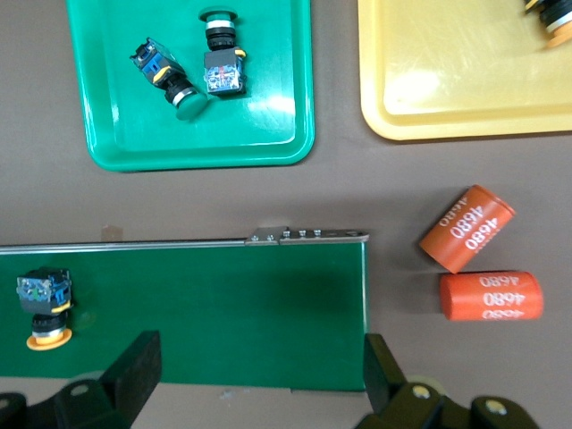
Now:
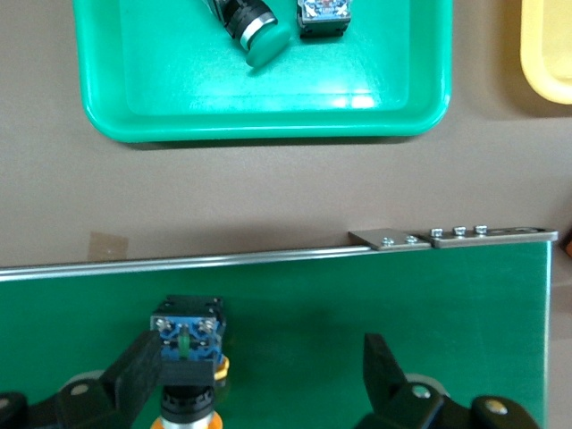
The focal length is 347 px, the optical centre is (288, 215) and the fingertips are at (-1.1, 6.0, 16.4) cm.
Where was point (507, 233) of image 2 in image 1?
[336, 236]
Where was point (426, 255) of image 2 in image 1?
[275, 248]
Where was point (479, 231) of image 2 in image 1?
[316, 234]
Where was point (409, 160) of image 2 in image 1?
[299, 178]
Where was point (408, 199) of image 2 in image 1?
[299, 205]
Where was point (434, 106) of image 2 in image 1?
[303, 143]
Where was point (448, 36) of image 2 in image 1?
[309, 94]
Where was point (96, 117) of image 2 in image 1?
[95, 157]
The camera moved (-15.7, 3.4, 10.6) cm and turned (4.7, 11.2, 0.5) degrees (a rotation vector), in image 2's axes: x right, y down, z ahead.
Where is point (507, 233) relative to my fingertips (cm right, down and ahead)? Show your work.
In image 1: (336, 236)
Lens distortion: small
Without the rotation = (336, 236) rotated by (-4.7, -11.2, -0.5) degrees = (268, 264)
Parallax in x = 268 - 507 = -239 px
Pixels from centre = 268 - 288 = -20 px
Depth = (focal length · move right - pixels from centre · move ahead) / parallax = (347 · (-15.7) - (-20) · 10.6) / (-239) = (-5447.9 - (-212)) / (-239) = -5235.9 / (-239) = 21.9 cm
Right of the camera ≈ 14.0 cm
Down from the camera ≈ 1.1 cm
From the fingertips = (right, down, depth) - fingertips = (14.0, 1.1, 21.9) - (-1.1, 6.0, 16.4) = (15.1, -4.9, 5.5) cm
Between the fingers? no
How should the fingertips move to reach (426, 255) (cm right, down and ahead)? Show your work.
In image 1: (275, 248)
Lens distortion: small
Without the rotation = (275, 248) rotated by (-4.7, -11.2, -0.5) degrees = (206, 279)
Parallax in x = 206 - 426 = -220 px
Pixels from centre = 206 - 288 = -82 px
Depth = (focal length · move right - pixels from centre · move ahead) / parallax = (347 · (-15.7) - (-82) · 10.6) / (-220) = (-5447.9 - (-869.2)) / (-220) = -4578.7 / (-220) = 20.8 cm
Right of the camera = (x - centre x) · depth / focal length = (426 - 288) · 20.8 / 347 = 8.3 cm
Down from the camera = (y - centre y) · depth / focal length = (255 - 215) · 20.8 / 347 = 2.4 cm
From the fingertips = (right, down, depth) - fingertips = (8.3, 2.4, 20.8) - (-1.1, 6.0, 16.4) = (9.4, -3.6, 4.4) cm
Between the fingers? no
